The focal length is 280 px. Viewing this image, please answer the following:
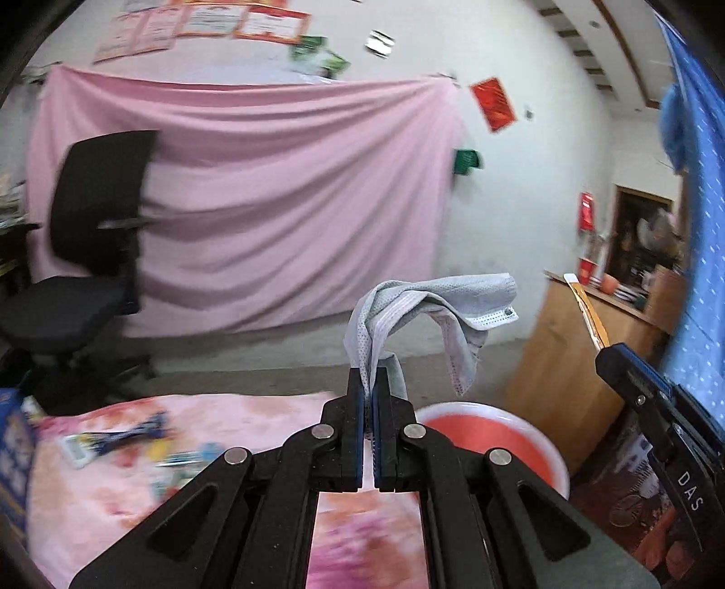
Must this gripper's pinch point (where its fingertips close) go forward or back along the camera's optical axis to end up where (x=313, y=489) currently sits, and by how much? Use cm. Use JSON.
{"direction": "back", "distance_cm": 6.9}

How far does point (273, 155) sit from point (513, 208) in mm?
1434

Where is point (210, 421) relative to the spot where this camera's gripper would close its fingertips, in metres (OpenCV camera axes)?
(-0.199, 0.114, 0.170)

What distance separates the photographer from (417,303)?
13.0cm

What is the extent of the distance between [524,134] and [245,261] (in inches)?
71.25

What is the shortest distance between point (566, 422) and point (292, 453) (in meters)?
0.90

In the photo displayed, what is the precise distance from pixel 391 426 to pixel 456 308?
0.09m

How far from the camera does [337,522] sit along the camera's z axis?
0.674 ft

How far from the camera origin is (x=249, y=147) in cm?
79.6

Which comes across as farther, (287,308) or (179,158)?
(287,308)

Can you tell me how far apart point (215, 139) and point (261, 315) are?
68.3 centimetres

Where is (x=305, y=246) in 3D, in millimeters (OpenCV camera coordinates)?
(-221, -226, 1025)

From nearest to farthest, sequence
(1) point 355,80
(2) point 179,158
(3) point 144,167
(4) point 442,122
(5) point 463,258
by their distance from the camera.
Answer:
1. (3) point 144,167
2. (2) point 179,158
3. (1) point 355,80
4. (4) point 442,122
5. (5) point 463,258

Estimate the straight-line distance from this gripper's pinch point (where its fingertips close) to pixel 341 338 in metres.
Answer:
1.19

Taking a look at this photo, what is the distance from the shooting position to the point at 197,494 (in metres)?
0.05

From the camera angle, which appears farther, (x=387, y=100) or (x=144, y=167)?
(x=387, y=100)

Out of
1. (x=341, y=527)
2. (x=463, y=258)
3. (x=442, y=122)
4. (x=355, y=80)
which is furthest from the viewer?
(x=463, y=258)

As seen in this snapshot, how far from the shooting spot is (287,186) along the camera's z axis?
0.90 meters

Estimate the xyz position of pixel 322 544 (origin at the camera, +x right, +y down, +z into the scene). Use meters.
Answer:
(-0.036, 0.210, 0.177)

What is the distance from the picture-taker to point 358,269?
3.720 feet

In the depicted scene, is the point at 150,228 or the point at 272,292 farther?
the point at 272,292

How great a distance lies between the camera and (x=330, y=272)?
1086 mm

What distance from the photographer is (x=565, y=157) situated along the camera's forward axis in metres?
1.60

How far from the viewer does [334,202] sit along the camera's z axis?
3.344 ft

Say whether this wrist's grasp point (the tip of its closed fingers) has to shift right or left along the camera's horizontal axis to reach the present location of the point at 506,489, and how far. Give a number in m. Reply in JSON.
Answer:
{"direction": "right", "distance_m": 0.035}

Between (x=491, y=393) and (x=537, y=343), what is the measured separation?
72.4 centimetres

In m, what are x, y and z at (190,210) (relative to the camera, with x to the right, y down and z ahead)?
(-0.583, -0.325, 0.771)
